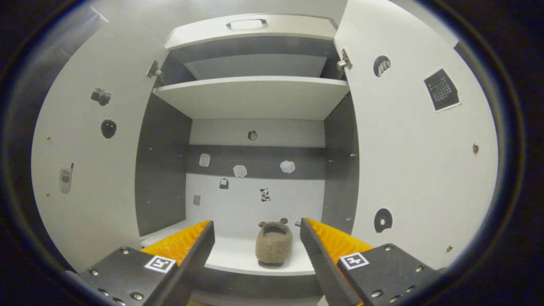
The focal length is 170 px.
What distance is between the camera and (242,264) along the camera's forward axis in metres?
0.272

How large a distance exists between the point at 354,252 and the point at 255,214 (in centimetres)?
49.1

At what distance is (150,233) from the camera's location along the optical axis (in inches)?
12.60

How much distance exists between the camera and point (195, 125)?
0.581 meters

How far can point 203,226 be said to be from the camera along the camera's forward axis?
123mm

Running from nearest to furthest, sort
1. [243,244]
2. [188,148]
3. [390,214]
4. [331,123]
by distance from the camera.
[390,214]
[243,244]
[331,123]
[188,148]

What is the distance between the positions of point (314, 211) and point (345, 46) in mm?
553

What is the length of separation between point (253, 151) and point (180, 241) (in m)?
0.477

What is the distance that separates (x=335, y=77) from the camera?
0.387 m

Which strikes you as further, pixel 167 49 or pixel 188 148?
pixel 188 148

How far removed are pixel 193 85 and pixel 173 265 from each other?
0.406 meters

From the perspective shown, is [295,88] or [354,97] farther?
[295,88]

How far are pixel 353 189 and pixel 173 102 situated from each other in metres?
0.548

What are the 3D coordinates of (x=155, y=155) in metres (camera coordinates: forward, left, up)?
(0.378, 0.320, -0.009)

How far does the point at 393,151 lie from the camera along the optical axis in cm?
17.8

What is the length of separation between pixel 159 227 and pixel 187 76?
0.582 metres

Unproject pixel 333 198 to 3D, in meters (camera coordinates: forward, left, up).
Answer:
(0.432, -0.178, -0.143)

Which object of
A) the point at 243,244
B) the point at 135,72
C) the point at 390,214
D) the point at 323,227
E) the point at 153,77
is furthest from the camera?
the point at 243,244

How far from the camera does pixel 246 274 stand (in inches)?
9.63

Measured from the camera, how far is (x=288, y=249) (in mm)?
275

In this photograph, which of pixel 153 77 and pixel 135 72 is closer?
pixel 135 72

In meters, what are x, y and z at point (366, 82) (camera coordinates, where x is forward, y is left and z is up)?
(0.235, -0.169, 0.138)

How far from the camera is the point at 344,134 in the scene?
0.383 meters
